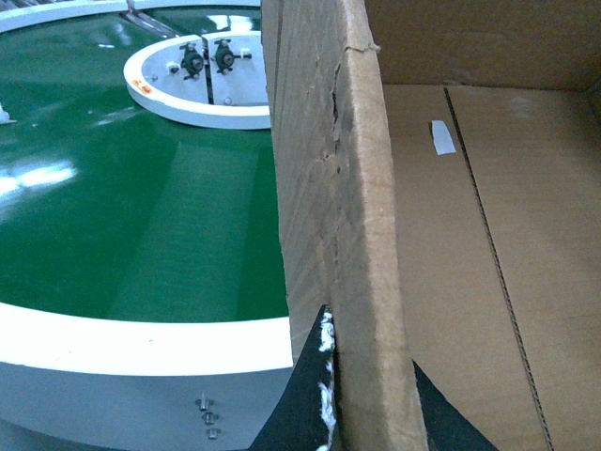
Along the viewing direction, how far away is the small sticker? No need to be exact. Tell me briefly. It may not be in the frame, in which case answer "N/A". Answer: The depth at the small sticker is 30 cm.
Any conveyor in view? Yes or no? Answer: Yes
